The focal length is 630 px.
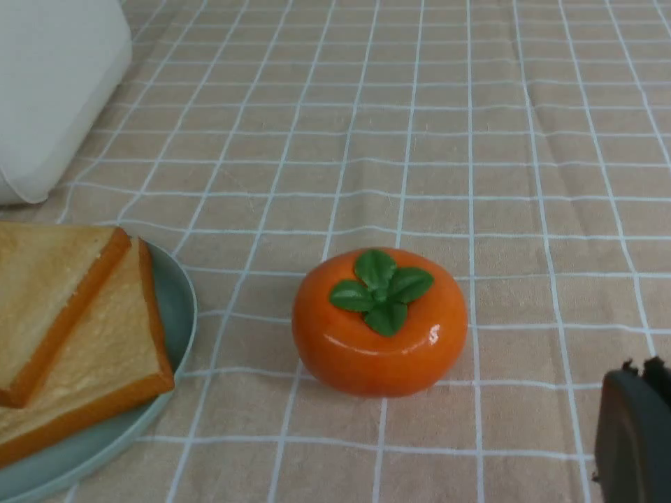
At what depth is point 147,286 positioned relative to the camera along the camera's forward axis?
378 mm

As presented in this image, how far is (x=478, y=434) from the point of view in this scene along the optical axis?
308mm

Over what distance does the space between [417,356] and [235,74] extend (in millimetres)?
412

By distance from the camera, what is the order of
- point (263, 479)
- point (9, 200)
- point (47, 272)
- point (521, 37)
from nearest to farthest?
1. point (263, 479)
2. point (47, 272)
3. point (9, 200)
4. point (521, 37)

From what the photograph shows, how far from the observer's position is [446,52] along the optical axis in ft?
2.002

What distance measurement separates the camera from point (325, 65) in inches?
24.22

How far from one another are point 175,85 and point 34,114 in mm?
180

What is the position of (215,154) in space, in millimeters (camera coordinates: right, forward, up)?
(-95, 520, 77)

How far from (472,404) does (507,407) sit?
0.018 meters

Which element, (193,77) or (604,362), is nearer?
(604,362)

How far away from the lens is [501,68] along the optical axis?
0.576 m

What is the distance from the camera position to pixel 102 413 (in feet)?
1.062

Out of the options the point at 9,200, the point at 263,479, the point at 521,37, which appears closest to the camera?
the point at 263,479

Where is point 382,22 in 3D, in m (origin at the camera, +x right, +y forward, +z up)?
(0.050, 0.673, 0.242)

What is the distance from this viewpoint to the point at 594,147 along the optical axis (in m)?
0.474

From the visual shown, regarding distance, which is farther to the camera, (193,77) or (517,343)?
(193,77)

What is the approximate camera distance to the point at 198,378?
1.159 feet

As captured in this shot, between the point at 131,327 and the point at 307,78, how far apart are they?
0.334 m

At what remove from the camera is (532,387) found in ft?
1.063

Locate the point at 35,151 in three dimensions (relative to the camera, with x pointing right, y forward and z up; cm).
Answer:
(-20.1, 45.0, 6.7)

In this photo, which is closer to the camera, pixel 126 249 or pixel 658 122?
pixel 126 249

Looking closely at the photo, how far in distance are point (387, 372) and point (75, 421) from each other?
0.507 feet

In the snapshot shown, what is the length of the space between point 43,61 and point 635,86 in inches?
18.28
